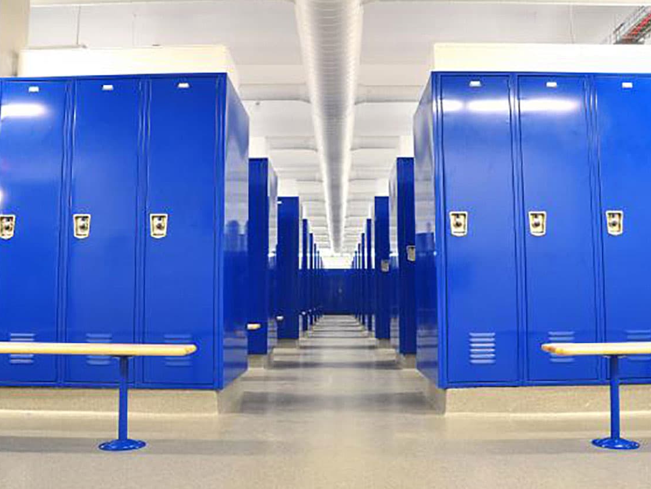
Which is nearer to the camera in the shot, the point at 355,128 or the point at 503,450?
the point at 503,450

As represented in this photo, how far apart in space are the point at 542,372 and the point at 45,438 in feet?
11.7

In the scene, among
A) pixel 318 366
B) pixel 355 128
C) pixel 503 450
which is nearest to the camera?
pixel 503 450

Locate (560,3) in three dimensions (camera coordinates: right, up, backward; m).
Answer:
(2.55, 2.61, -6.75)

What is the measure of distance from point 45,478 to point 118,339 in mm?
1785

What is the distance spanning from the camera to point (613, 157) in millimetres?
4951

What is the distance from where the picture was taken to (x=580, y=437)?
4041 millimetres

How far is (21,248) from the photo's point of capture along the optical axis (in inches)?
195

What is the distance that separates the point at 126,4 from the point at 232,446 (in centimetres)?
581

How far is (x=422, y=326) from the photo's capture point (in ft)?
18.2

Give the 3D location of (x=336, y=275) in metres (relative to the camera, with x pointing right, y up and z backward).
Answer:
(0.49, -1.38, -27.59)

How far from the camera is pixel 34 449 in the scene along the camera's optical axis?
12.2 ft

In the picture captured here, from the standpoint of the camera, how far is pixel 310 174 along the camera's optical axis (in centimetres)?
1591

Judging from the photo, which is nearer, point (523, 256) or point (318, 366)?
point (523, 256)

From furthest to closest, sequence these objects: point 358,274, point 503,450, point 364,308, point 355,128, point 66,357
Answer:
point 358,274
point 364,308
point 355,128
point 66,357
point 503,450

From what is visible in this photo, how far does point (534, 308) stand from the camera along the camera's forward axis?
15.8 ft

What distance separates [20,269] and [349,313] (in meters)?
23.1

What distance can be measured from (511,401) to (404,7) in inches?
191

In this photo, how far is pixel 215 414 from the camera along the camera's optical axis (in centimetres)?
481

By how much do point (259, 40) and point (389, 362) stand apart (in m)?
4.76

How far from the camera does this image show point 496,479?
307cm

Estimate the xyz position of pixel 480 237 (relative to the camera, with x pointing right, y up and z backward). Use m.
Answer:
(1.22, 0.06, -4.87)

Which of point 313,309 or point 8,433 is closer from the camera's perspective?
point 8,433
